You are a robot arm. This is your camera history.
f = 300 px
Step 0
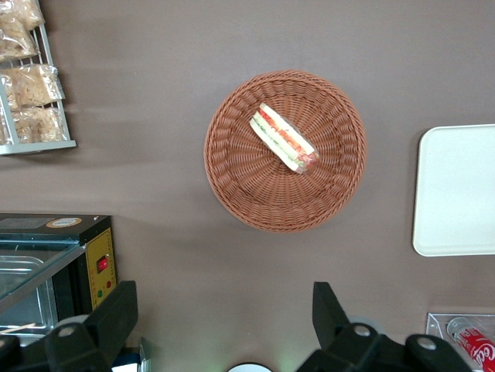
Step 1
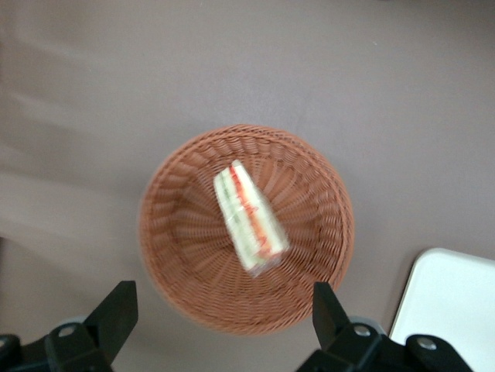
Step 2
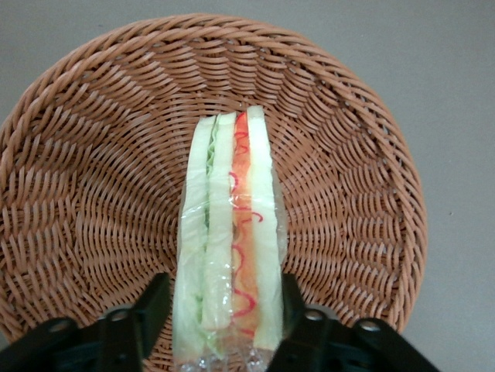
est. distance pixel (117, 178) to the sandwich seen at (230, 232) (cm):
12.9
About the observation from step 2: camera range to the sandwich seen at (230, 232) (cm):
14.6
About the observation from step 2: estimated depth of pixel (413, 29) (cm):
23.8
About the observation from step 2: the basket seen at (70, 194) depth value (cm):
22.8
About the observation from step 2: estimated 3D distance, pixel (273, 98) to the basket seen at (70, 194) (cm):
17.0
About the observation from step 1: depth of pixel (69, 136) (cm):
44.9
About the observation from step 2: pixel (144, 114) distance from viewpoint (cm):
22.4
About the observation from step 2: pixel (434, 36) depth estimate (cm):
24.0
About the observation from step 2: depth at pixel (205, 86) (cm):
21.7
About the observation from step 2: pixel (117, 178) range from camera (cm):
23.1
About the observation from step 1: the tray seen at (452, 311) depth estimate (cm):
46.8
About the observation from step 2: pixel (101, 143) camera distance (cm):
22.6
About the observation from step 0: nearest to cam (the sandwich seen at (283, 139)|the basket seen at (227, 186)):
sandwich
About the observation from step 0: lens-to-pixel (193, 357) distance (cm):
70.8
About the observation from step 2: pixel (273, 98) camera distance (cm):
21.7
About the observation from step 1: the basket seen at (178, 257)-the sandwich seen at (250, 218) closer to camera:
sandwich
